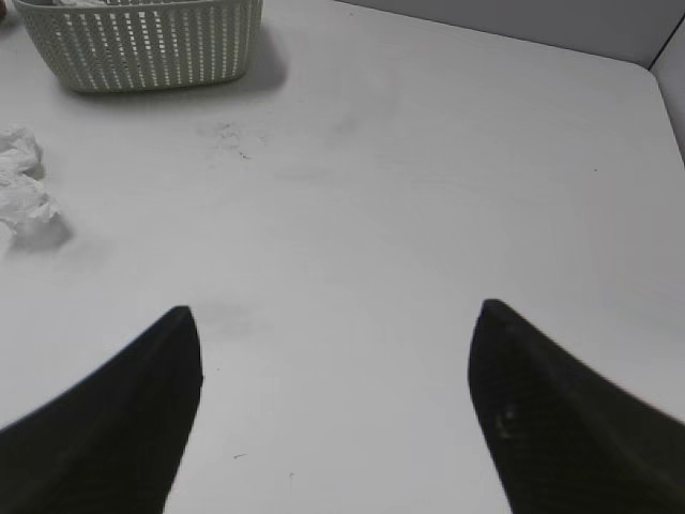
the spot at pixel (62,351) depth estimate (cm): 33
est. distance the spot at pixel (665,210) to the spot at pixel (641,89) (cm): 19
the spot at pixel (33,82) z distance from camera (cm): 49
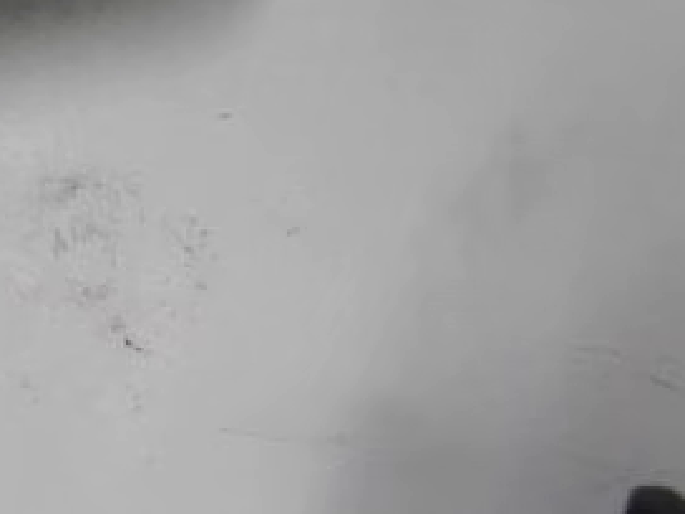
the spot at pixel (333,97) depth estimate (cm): 32
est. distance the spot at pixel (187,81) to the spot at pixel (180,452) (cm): 10
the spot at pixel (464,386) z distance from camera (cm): 33
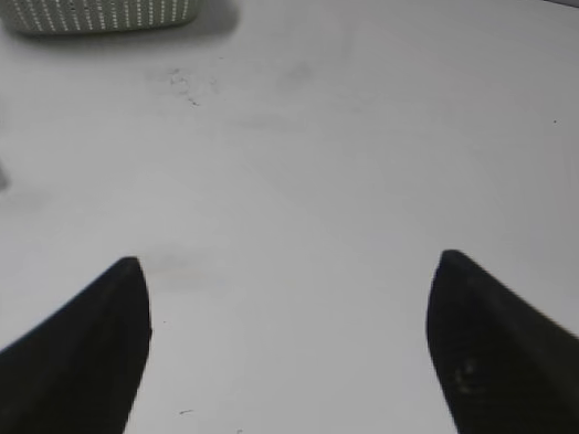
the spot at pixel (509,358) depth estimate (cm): 9
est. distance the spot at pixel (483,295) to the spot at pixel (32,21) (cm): 47
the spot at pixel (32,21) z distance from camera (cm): 46
